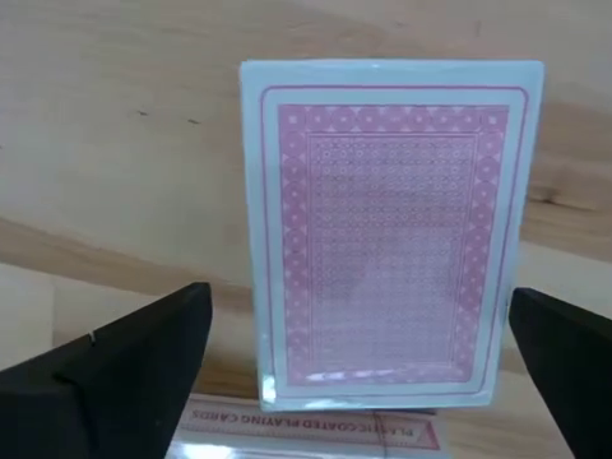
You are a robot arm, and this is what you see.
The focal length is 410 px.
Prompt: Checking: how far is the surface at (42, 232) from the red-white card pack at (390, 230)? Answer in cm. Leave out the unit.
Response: 9.9

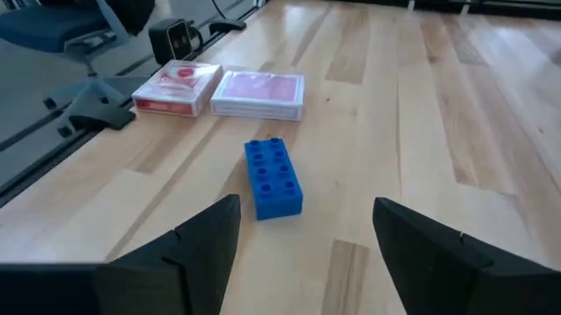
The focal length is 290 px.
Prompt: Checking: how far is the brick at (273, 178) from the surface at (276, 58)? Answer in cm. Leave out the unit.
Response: 25.9

